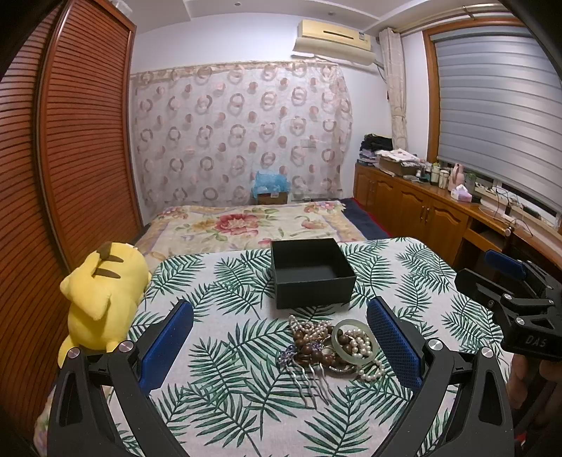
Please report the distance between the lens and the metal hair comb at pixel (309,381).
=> ~221 mm
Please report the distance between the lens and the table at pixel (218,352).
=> ~262 mm
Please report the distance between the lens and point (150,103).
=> ~1564 mm
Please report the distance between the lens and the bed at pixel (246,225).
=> ~1297 mm
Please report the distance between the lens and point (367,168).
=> ~2089 mm
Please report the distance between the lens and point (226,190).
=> ~2167 mm
